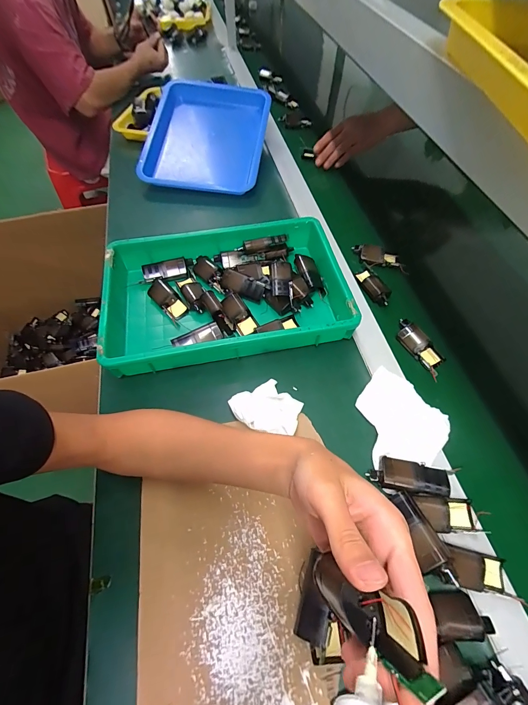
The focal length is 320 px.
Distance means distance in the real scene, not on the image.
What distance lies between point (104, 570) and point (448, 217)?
121.5cm

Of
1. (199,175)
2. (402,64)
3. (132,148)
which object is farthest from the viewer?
(132,148)

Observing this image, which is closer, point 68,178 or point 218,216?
point 218,216

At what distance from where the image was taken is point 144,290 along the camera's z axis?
55.9 centimetres

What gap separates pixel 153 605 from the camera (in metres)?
0.331

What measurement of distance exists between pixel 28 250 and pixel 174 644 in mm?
982

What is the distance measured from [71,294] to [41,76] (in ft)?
2.049

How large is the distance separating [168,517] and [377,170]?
1.394 meters

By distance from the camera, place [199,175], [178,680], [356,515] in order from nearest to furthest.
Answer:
[356,515], [178,680], [199,175]

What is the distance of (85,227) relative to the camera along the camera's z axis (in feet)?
2.811

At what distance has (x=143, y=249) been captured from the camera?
55.6 cm

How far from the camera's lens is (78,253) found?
906mm

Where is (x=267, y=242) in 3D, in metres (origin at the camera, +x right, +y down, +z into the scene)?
(0.006, -0.195, 0.560)

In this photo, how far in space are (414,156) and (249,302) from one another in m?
1.081

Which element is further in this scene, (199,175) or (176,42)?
(176,42)

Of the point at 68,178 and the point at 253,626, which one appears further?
the point at 68,178

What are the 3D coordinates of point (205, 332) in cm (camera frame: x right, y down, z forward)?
(-9.1, -3.2, 49.3)

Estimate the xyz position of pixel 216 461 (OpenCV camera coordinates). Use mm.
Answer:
(-46, 105, 303)

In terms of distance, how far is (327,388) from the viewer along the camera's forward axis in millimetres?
465

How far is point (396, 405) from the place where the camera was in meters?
0.444

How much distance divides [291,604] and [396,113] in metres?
0.906

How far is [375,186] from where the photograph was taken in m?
0.900

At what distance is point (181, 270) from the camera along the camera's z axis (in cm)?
58.8
